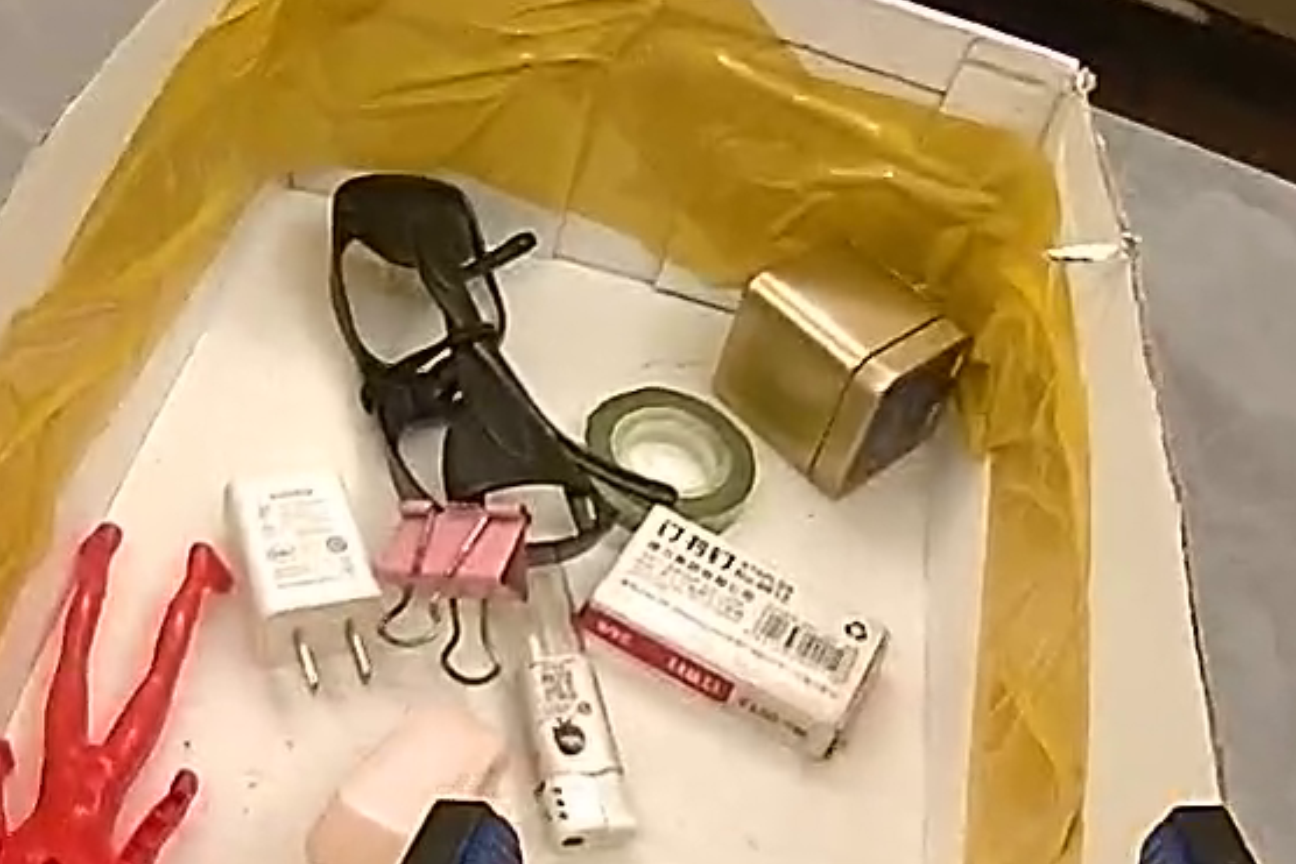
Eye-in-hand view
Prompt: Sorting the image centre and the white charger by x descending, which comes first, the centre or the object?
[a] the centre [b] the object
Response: [a]

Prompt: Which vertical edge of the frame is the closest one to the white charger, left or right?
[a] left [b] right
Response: [a]

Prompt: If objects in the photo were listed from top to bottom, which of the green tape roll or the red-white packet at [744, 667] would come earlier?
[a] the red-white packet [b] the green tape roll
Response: [b]

